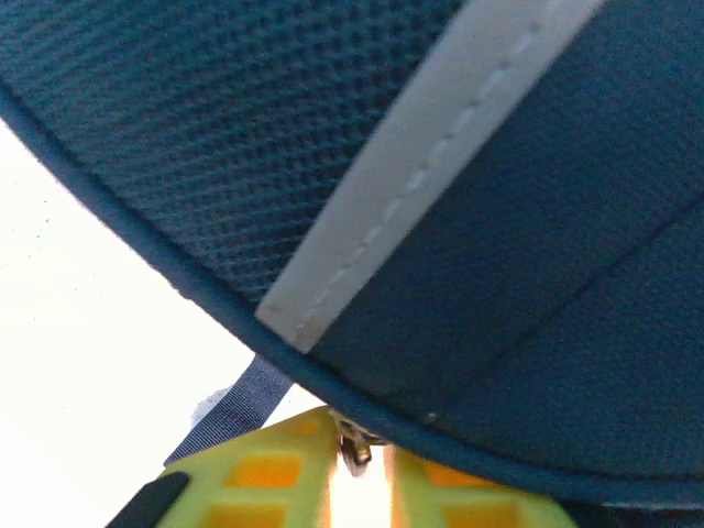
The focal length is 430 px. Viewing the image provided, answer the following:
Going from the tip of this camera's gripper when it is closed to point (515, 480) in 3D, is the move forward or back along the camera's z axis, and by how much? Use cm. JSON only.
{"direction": "back", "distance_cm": 3.4}

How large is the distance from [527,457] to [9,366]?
0.329 m

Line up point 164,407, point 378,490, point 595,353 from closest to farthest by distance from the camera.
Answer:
point 595,353
point 378,490
point 164,407

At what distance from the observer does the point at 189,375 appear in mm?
229

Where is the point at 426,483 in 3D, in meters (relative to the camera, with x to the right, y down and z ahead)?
(0.010, 0.031, 0.061)

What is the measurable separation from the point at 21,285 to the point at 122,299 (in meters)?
0.084

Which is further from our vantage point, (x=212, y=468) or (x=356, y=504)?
(x=356, y=504)

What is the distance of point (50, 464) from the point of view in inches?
10.47

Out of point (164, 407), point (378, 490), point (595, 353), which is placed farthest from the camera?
point (164, 407)

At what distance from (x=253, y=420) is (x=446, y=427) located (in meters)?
0.172

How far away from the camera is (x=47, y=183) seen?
0.260 meters

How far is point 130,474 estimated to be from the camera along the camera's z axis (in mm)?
244

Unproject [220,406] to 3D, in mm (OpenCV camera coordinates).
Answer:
(-67, 70, 216)

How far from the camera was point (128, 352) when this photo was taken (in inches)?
9.57

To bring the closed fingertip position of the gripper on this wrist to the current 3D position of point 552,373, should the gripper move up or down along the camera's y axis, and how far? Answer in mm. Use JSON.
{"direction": "up", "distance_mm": 20}

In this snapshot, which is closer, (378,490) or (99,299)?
(378,490)

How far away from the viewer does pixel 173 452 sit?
0.222m

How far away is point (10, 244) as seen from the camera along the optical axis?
27.2 cm

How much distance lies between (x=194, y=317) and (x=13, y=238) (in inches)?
5.76

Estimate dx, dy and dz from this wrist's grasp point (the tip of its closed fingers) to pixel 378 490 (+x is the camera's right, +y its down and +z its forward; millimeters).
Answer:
(10, 66, 102)

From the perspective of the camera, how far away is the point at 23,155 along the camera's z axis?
0.266 metres

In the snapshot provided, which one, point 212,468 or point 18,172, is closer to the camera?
point 212,468

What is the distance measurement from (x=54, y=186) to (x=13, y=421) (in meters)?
0.155

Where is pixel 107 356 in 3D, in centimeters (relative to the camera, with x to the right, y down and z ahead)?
(-14.3, 5.1, 24.8)

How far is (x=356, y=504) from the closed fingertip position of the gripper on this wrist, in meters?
0.129

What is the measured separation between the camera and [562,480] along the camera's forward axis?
0.057 metres
